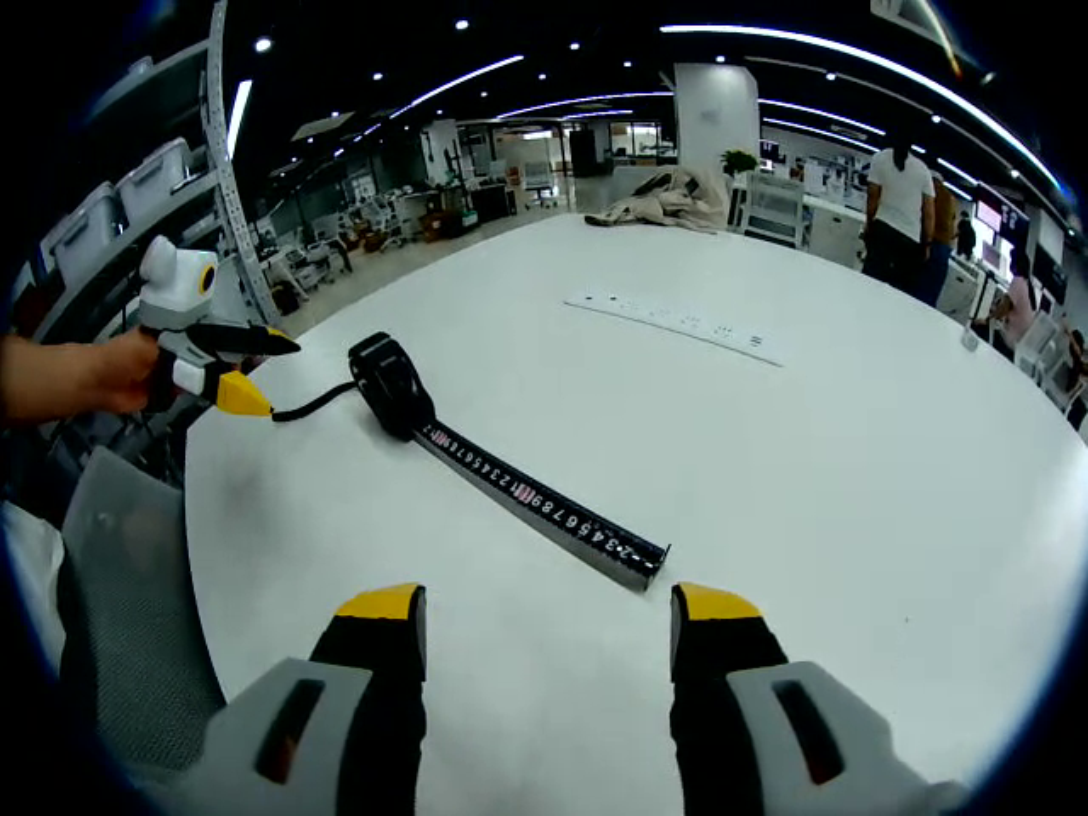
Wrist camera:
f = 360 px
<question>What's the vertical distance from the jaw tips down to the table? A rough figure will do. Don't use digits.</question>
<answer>Eight centimetres</answer>
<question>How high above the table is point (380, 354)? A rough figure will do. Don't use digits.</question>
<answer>Eight centimetres</answer>
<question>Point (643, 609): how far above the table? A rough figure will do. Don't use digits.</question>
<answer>Zero centimetres</answer>
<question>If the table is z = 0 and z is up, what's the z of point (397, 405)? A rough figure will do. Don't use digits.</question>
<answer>Four centimetres</answer>
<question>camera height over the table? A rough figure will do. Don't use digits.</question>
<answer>Twenty-one centimetres</answer>
